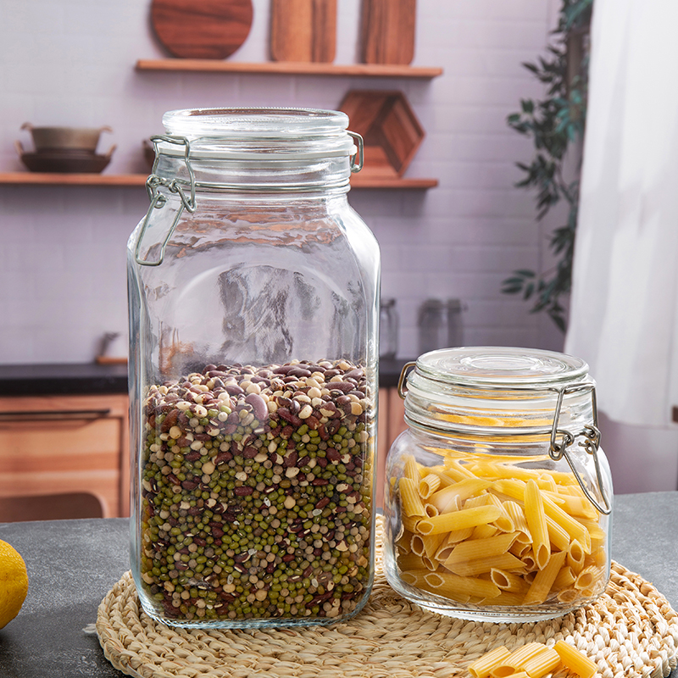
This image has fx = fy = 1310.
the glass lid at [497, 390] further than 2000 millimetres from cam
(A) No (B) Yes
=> (A) No
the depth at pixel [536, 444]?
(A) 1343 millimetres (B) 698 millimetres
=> (B) 698 millimetres
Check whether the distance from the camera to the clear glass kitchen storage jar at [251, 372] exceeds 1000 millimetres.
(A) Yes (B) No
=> (B) No
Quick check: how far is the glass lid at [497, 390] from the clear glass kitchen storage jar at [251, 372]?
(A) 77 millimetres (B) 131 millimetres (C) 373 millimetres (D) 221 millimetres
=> (B) 131 millimetres
